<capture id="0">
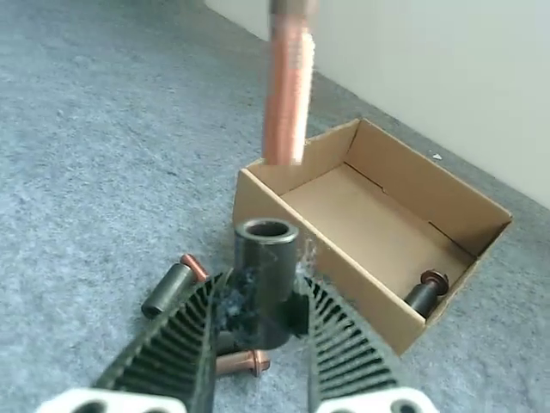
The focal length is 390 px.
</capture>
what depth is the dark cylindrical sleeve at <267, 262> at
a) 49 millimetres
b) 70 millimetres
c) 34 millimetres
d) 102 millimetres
d
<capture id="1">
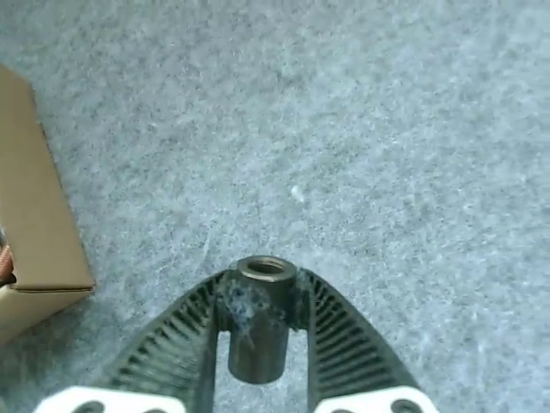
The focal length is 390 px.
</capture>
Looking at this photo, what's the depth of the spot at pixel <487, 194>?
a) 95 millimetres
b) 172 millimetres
b
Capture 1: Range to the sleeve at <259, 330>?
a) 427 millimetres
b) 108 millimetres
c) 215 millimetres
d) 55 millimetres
b
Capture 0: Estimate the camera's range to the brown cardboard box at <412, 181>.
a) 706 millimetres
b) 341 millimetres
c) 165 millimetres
b
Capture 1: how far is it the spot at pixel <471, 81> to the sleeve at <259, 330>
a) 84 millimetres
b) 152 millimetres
b
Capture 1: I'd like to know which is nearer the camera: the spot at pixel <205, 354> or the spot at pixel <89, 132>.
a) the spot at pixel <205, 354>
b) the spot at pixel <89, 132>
a
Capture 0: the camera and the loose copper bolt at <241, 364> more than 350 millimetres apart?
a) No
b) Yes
a
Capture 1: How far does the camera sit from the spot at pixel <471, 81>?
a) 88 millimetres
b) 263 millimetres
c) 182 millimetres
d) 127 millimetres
c
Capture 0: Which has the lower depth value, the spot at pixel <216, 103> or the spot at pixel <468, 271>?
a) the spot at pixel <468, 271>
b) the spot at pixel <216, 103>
a
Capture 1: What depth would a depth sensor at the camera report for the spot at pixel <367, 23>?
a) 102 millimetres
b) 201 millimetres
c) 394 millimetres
b
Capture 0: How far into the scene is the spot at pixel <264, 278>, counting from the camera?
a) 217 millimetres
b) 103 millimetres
b
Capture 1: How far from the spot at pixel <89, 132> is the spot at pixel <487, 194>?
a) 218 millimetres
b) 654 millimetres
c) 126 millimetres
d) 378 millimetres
a
